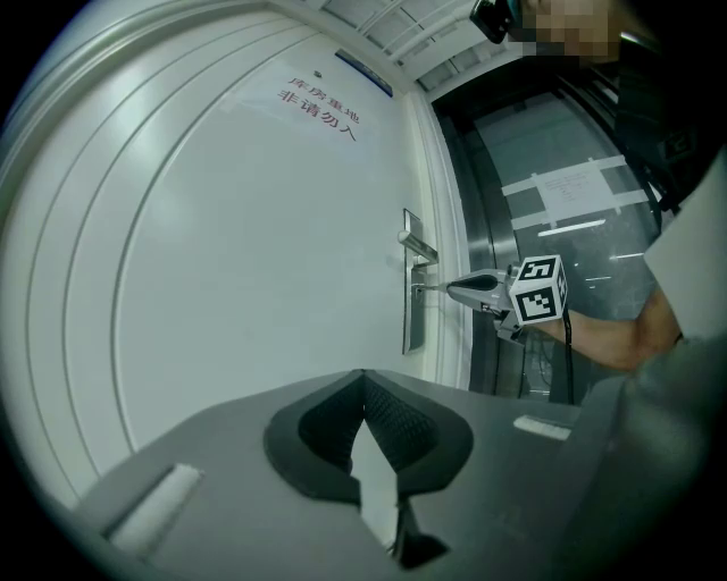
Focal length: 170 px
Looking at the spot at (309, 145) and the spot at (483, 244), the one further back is the spot at (483, 244).
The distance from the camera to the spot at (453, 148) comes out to 0.661 m.
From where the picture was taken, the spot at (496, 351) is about 0.529 m away.
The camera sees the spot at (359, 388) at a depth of 0.096 m.
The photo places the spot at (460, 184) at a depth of 0.637 m.
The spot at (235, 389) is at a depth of 0.148 m.
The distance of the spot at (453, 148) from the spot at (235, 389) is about 1.153 m.
